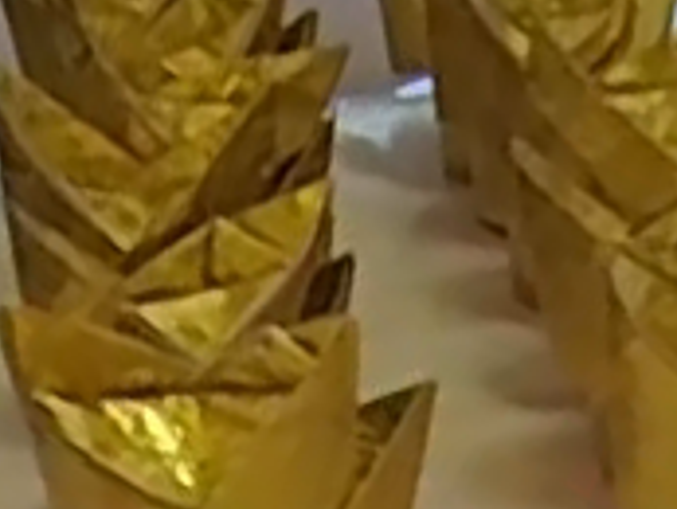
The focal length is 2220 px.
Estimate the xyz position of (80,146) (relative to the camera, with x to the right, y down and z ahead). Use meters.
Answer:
(-0.050, -0.021, 0.425)

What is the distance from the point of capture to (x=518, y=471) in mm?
425

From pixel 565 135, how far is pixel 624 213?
1.8 cm

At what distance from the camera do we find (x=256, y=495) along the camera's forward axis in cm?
34.5

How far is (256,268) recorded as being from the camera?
0.396m

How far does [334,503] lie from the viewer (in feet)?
1.164

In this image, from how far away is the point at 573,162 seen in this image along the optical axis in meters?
0.416

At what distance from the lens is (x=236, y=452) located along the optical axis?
1.131ft

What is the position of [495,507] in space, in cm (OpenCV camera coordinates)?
(2.9, 4.7, 41.7)

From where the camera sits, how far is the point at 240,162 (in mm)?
405

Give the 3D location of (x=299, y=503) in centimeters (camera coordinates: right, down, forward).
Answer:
(-0.6, 3.9, 35.0)

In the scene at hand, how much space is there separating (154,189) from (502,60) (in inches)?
2.92

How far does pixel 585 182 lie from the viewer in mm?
416

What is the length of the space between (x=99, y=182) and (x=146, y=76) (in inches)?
1.44

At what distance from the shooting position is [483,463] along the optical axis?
0.425 metres
